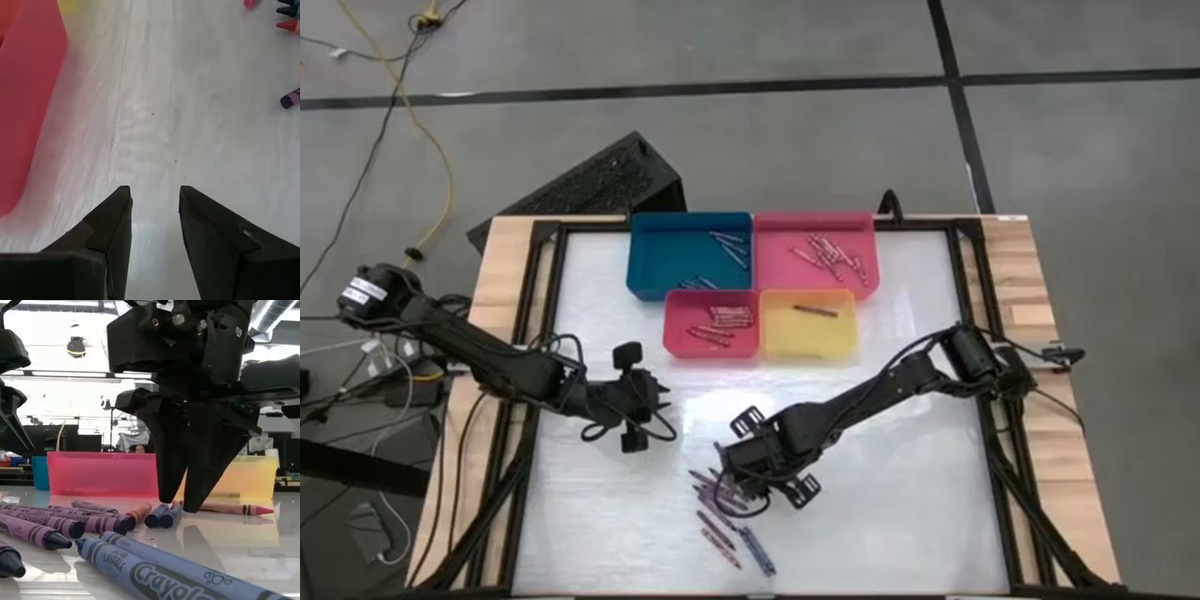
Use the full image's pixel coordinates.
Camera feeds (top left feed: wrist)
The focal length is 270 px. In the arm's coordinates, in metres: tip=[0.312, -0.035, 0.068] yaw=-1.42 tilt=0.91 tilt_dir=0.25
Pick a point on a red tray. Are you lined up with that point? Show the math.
Red tray: pixel (18, 99)
Going straight down, the gripper lands at: (160, 238)
Gap right in the image ≈ -0.081 m
Gap up in the image ≈ 0.074 m
Image right, in the arm's axes = (cos(yaw), sin(yaw)) = (cos(-1.42), sin(-1.42)) = (0.150, -0.989)
Image up, in the arm's axes = (-sin(yaw), cos(yaw)) = (0.989, 0.150)
Move = gap right × image right + gap up × image up = -0.081 × (0.150, -0.989) + 0.074 × (0.989, 0.150) = (0.061, 0.091) m
Goal = tip + move = (0.312, -0.035) + (0.061, 0.091) = (0.373, 0.056) m
Distance to move = √(0.061² + 0.091²) = 0.110 m
Lined up (within 0.02 m)? 0.110 ≥ 0.02, so no
